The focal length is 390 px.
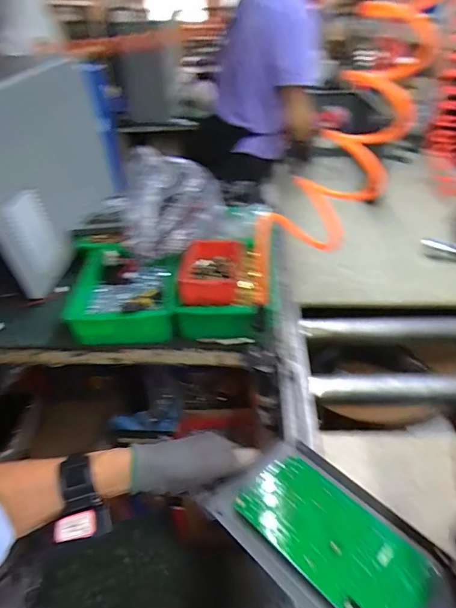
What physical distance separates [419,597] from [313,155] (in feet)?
4.445

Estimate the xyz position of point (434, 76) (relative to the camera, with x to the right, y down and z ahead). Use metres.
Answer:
(0.702, -0.775, 1.333)

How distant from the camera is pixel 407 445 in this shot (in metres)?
0.526

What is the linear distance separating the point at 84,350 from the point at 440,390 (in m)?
0.603

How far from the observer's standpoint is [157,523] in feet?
3.790

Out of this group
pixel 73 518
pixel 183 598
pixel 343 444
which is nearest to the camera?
pixel 73 518

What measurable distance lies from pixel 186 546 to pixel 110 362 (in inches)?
28.88

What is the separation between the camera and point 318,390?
64.2 centimetres

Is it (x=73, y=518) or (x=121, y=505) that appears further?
(x=121, y=505)

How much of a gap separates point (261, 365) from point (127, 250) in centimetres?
35.7

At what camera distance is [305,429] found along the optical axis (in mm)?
556

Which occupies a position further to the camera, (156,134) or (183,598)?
(156,134)

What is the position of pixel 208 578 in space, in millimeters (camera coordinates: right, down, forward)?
(-53, 748, 1066)

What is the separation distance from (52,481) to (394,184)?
3.778 feet

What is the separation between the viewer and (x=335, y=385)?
645 mm

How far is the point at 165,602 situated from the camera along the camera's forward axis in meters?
1.043

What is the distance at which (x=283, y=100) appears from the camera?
1278mm

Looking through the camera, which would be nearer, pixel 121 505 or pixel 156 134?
pixel 121 505

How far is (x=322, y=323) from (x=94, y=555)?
0.950 meters

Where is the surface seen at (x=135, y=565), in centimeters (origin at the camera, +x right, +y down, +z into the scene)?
(-26.2, 73.6, 110.3)

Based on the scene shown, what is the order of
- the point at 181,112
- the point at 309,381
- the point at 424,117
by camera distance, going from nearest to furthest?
the point at 309,381
the point at 424,117
the point at 181,112

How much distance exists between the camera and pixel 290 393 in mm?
626

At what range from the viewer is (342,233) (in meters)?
0.944
